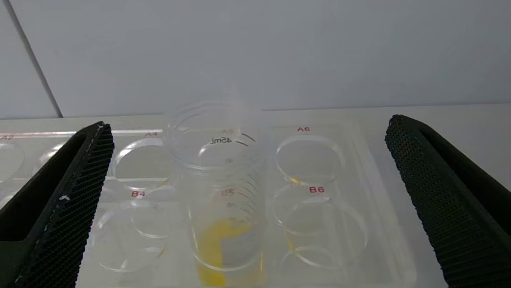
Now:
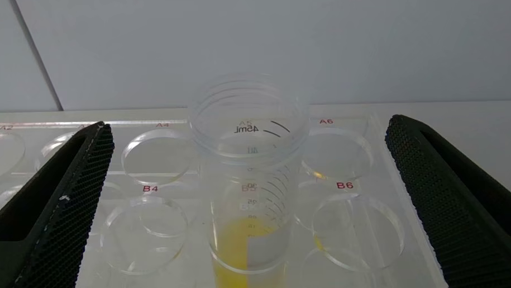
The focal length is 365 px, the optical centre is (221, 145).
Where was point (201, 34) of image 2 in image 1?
[188, 47]
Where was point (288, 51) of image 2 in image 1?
[271, 61]
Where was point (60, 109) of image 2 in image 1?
[60, 116]
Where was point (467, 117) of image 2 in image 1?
[444, 121]
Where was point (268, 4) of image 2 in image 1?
[250, 18]
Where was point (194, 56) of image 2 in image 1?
[183, 68]
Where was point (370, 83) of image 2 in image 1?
[351, 90]
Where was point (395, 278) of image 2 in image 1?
[366, 274]
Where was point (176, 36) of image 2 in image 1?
[165, 49]
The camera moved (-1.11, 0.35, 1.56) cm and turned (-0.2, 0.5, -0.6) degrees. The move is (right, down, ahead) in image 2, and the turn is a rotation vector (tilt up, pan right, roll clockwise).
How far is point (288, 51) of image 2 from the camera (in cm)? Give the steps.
Same point in image 1: (271, 61)
Lens distortion: small
Without the rotation = (271, 61) rotated by (0.2, -0.5, 0.6) degrees = (269, 60)
Disparity in x = 269 − 288 = -19 px
Pixels from centre = 269 − 221 = 48 px
Depth = (focal length × move right − pixels from centre × move ahead) / disparity = (365 × (-1.11) − 48 × 1.56) / (-19) = (-405.15 − 74.88) / (-19) = -480.03 / (-19) = 25.3 cm
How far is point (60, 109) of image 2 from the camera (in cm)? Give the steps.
Same point in image 1: (60, 116)
Lens distortion: small
Without the rotation = (60, 116) rotated by (0.2, -0.5, 0.6) degrees = (56, 113)
Disparity in x = 56 − 60 = -4 px, too small to triangulate
Depth ≈ 29.0 cm
